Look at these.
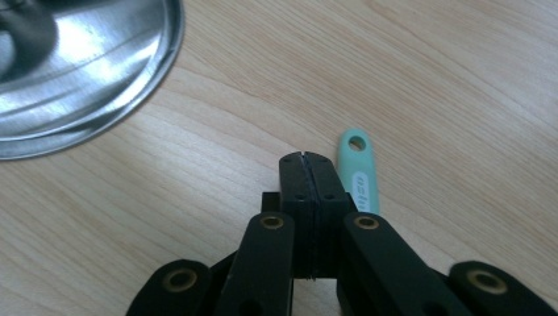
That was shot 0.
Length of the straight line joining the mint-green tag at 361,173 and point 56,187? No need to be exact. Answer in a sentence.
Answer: Measured in 3D, the distance from the mint-green tag at 361,173 to point 56,187 is 131mm.
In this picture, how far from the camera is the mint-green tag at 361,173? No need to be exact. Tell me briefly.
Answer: The mint-green tag at 361,173 is at a depth of 123mm.
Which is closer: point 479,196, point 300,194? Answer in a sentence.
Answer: Checking point 479,196 against point 300,194, the one with less depth is point 300,194.
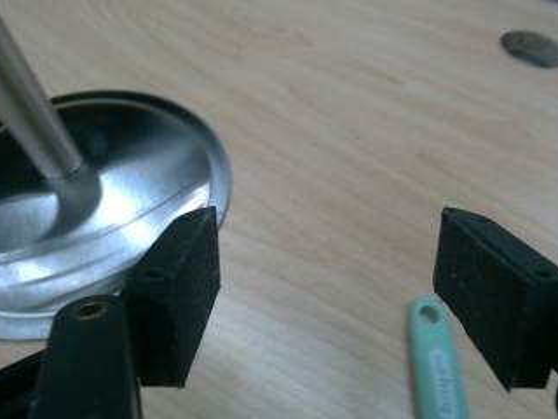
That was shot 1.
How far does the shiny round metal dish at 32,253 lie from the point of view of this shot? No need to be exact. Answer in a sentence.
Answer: The range from the camera to the shiny round metal dish at 32,253 is 167mm.
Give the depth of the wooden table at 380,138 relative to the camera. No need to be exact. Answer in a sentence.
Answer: The wooden table at 380,138 appears at a camera distance of 217mm.
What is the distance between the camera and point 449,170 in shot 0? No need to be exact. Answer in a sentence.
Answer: Relative to the camera, point 449,170 in shot 0 sits at a depth of 136mm.
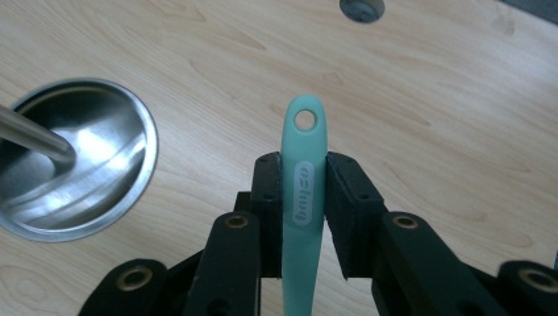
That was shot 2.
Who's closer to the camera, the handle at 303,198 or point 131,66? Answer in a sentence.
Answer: Of the handle at 303,198 and point 131,66, the shallower in depth is the handle at 303,198.
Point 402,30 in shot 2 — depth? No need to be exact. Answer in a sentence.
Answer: The distance between the lens and point 402,30 in shot 2 is 303mm.
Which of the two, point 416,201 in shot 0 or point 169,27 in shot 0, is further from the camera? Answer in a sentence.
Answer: For point 416,201 in shot 0 versus point 169,27 in shot 0, the deeper object is point 169,27 in shot 0.
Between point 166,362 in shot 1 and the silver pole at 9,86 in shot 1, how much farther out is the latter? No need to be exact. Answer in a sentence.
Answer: The distance from the camera to the silver pole at 9,86 in shot 1 exceeds that to point 166,362 in shot 1 by 64mm.
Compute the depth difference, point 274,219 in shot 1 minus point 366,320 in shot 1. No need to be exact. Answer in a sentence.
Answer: The depth of point 274,219 in shot 1 minus the depth of point 366,320 in shot 1 comes out to 28mm.
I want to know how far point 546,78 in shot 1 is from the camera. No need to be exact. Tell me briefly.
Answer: The depth of point 546,78 in shot 1 is 256mm.
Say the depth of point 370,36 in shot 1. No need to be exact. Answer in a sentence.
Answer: From where the picture was taken, point 370,36 in shot 1 is about 279mm away.
